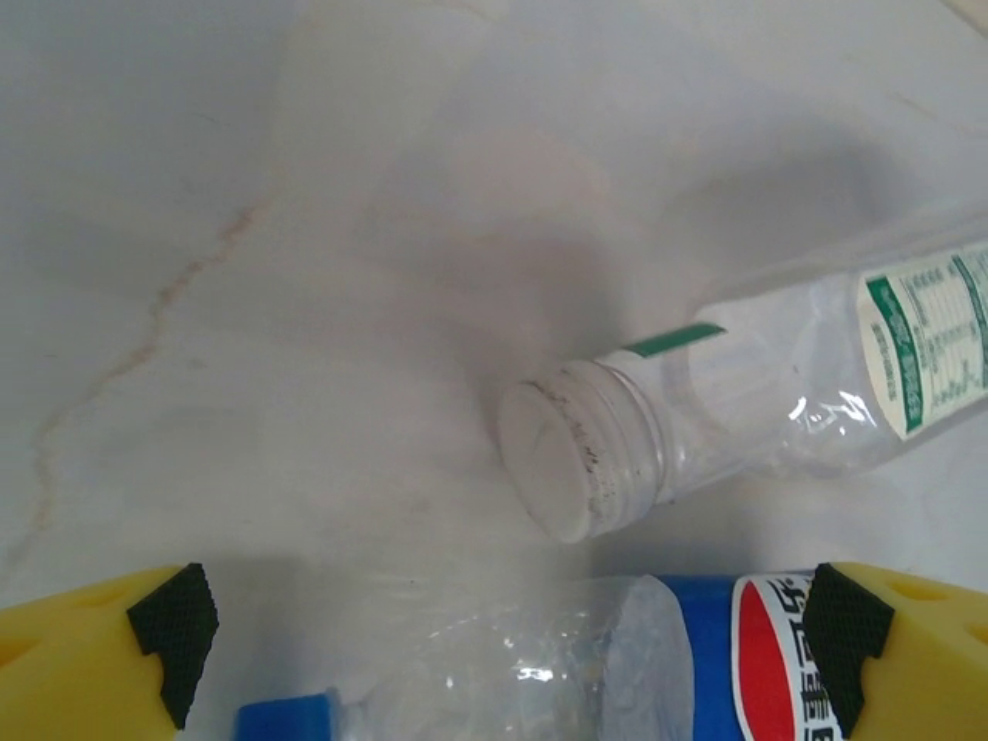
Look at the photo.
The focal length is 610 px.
To start with the rightmost of the two items in the image, which should the arm pick up, the white-capped bottle at (814, 377) or the blue cap at (300, 718)?
The white-capped bottle
Sweeping the white-capped bottle at (814, 377) farther from the blue cap at (300, 718): fingers go on which side of the white-capped bottle at (814, 377), left or right, in the camera view?
Left
